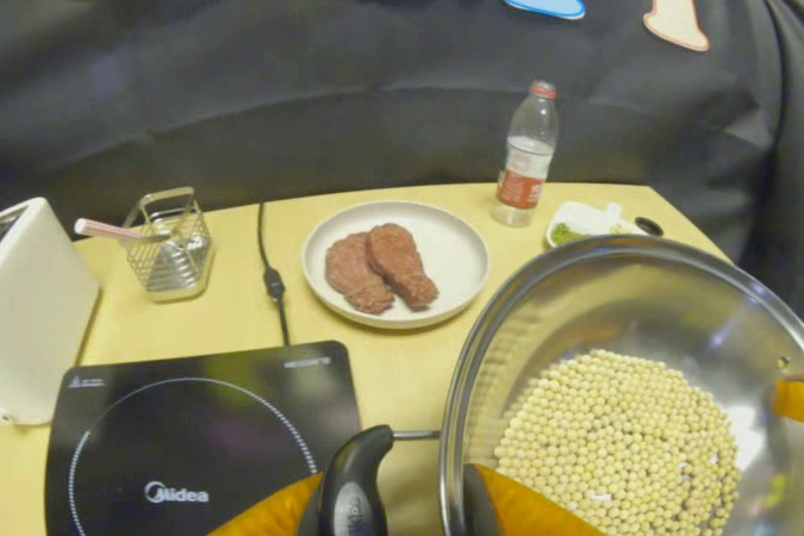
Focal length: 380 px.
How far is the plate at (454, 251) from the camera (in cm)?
45.3
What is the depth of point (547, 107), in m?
0.397
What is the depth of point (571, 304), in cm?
21.4
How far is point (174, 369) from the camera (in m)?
0.288
